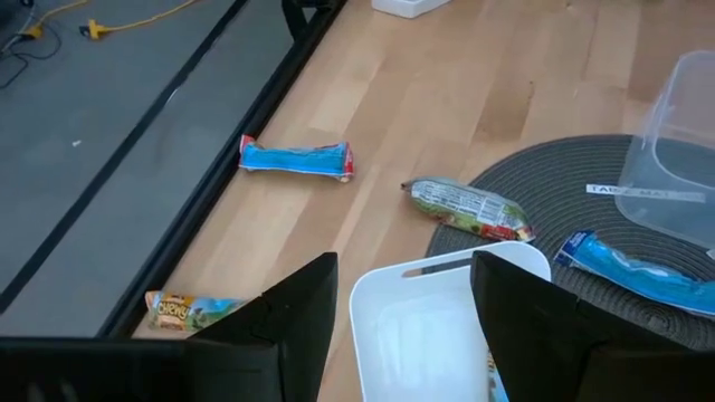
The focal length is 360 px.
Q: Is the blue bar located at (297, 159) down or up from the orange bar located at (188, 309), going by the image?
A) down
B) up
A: B
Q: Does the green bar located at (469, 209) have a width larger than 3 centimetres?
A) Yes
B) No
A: A
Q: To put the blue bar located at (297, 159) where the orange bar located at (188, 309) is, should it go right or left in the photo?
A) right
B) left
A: B
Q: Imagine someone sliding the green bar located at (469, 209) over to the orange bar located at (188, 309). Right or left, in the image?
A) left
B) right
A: A
